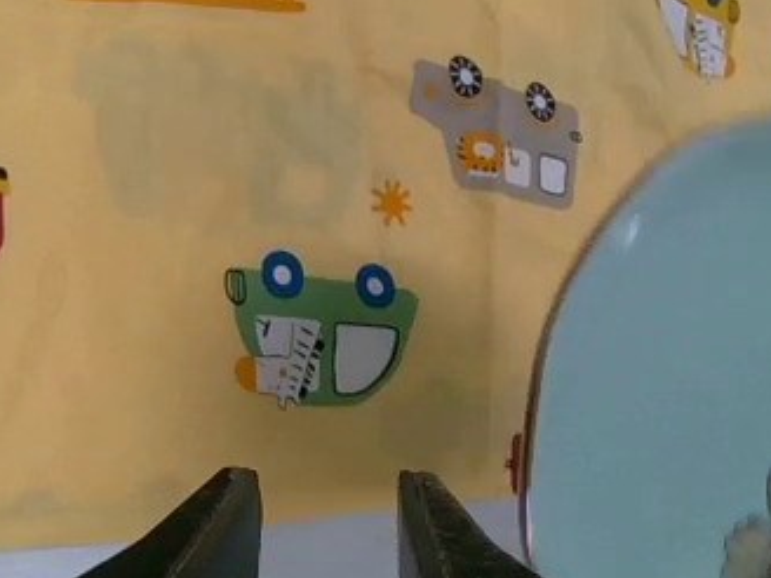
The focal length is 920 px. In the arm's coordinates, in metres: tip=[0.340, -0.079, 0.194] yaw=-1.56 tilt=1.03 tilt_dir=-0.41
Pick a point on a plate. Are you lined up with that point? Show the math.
Plate: at (741, 339)
Where the gripper would land, going straight down: (28, 442)
Offset right in the picture ≈ 0.199 m
Offset up in the picture ≈ 0.033 m
Picture right, in the arm's axes = (cos(yaw), sin(yaw)) = (cos(-1.56), sin(-1.56)) = (0.011, -1.000)
Picture up, in the arm's axes = (-sin(yaw), cos(yaw)) = (1.000, 0.011)
Move = offset right × picture right + offset up × picture up = 0.199 × (0.011, -1.000) + 0.033 × (1.000, 0.011) = (0.035, -0.199) m
Target = tip + move = (0.340, -0.079) + (0.035, -0.199) = (0.375, -0.278) m
Distance to move = √(0.035² + (-0.199)²) = 0.202 m
Lined up (within 0.02 m)? 0.202 ≥ 0.02, so no
